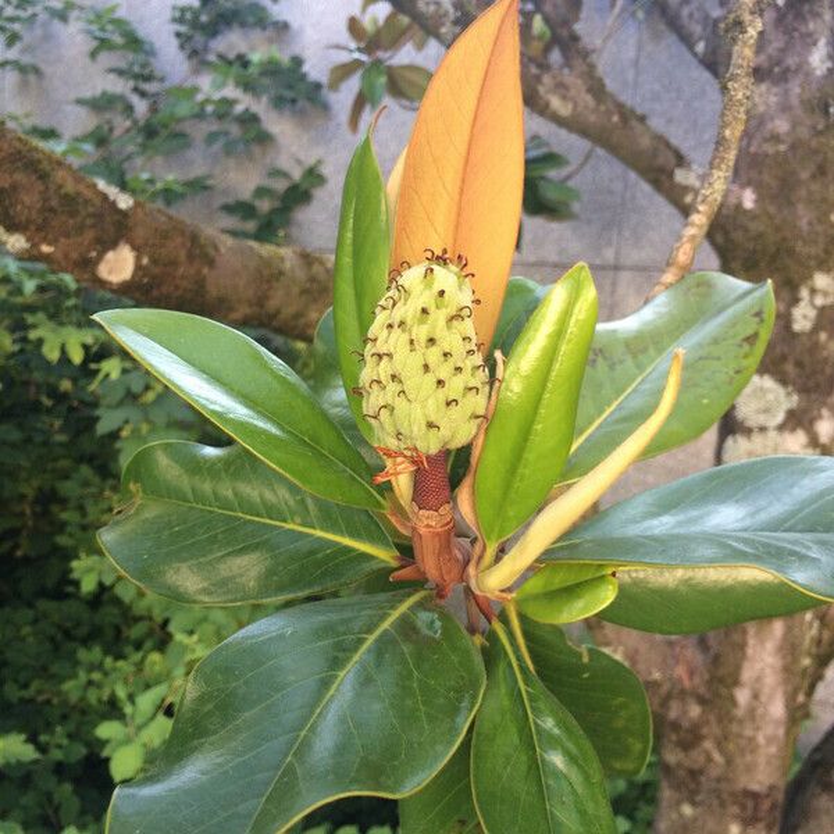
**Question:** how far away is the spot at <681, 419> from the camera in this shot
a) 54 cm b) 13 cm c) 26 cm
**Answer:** a)

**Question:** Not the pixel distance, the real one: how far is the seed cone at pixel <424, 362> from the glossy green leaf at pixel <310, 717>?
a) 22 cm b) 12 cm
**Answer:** b)

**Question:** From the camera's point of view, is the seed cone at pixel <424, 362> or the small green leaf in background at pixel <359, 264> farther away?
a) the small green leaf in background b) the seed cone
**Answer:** a)

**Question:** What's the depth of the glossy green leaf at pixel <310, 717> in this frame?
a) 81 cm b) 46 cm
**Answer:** b)

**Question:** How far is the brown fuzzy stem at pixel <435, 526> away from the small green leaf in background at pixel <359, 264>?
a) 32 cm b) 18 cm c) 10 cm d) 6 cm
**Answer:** c)

